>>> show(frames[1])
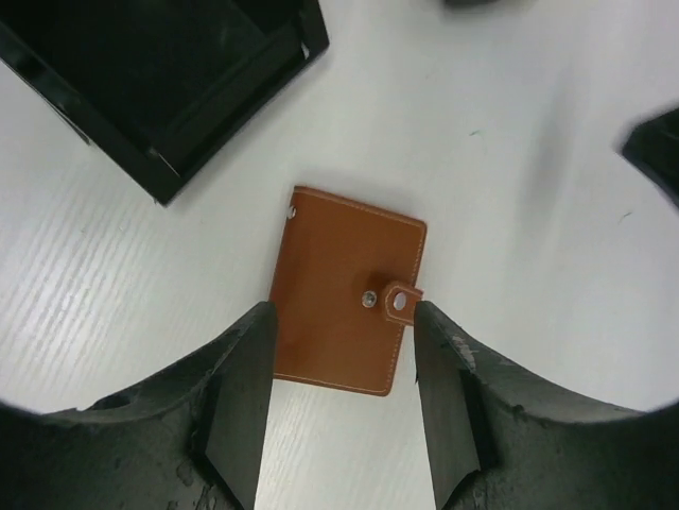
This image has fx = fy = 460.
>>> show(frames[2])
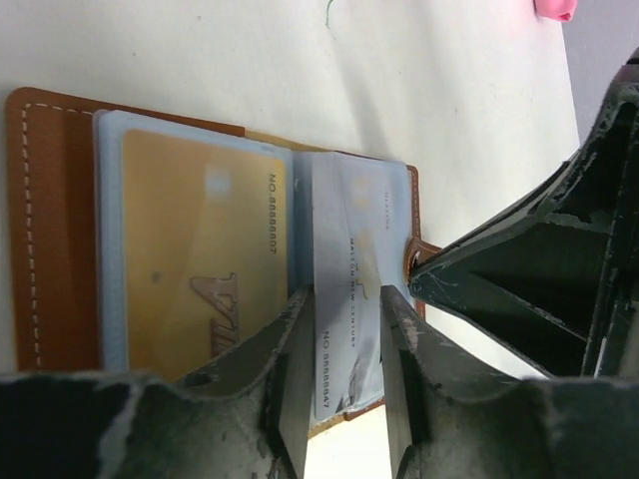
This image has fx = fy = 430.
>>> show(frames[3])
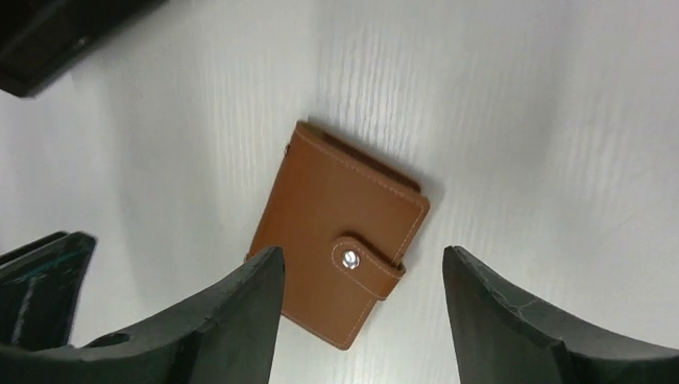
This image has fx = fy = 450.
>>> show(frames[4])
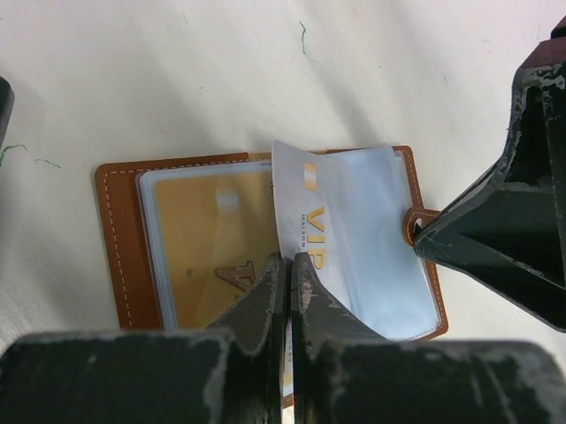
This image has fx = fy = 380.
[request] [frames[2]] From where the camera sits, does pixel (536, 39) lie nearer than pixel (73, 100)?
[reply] no
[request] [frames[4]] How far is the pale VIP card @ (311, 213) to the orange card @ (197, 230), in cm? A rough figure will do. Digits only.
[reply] 5
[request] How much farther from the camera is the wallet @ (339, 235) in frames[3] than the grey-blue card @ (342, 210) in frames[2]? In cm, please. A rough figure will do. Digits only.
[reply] 8
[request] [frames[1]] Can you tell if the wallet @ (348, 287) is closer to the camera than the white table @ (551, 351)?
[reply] yes
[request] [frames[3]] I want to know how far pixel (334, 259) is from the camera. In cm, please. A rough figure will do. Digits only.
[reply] 23
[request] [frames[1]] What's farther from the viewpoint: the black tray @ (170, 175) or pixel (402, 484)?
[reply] pixel (402, 484)
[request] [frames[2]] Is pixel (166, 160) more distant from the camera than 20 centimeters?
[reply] no
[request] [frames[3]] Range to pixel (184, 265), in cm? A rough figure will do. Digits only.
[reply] 30
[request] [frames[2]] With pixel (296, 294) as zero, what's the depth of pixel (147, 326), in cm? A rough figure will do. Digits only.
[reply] -3
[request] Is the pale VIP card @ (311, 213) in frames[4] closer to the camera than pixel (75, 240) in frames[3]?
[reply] yes
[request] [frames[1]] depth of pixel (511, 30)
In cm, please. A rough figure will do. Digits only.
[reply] 30
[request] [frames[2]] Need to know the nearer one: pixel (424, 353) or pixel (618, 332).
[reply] pixel (424, 353)
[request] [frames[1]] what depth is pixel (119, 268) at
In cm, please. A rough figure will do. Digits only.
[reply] 23
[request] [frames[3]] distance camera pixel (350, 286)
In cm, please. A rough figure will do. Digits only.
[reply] 24
